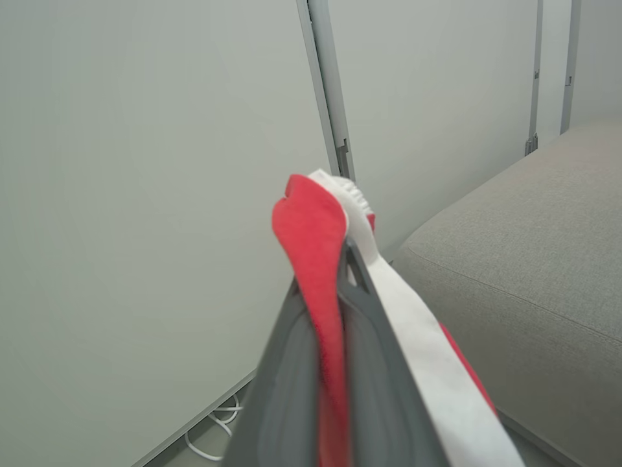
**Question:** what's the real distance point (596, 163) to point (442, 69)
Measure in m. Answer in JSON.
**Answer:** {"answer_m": 0.484}

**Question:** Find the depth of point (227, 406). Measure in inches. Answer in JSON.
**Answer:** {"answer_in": 30.6}

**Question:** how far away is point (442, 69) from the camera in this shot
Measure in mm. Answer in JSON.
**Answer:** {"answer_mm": 887}

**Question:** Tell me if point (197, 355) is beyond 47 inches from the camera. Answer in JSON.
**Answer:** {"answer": false}

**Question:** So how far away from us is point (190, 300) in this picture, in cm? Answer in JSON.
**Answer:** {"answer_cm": 64.4}

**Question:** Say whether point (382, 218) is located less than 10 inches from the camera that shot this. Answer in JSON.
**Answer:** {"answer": false}

